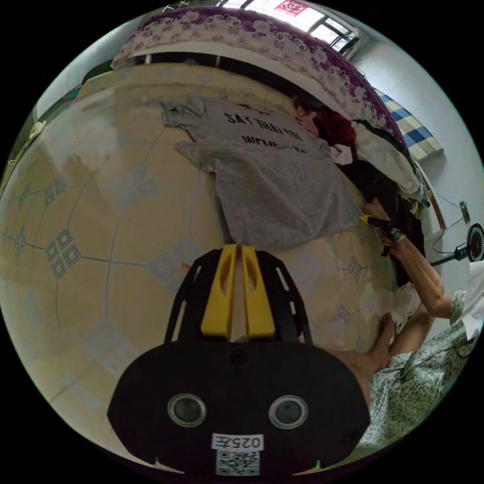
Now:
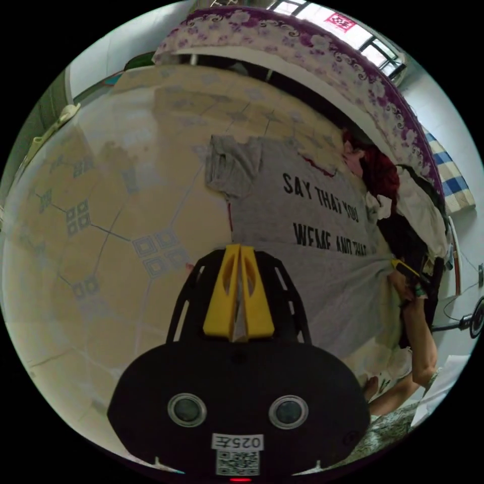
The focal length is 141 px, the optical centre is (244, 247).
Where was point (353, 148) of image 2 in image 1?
[306, 111]
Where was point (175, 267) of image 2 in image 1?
[130, 165]
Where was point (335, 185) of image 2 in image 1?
[285, 129]
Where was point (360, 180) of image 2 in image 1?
[316, 135]
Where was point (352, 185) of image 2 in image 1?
[305, 134]
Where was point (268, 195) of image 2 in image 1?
[215, 124]
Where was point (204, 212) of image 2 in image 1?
[159, 134]
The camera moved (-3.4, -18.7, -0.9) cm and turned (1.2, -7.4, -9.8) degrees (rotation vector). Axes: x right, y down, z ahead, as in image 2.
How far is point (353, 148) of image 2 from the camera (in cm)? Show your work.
Match in image 1: (306, 111)
Lens distortion: too large to triangulate
Depth ≈ 53.5 cm
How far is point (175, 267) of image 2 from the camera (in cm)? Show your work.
Match in image 1: (130, 165)
Lens distortion: too large to triangulate
Depth ≈ 19.4 cm
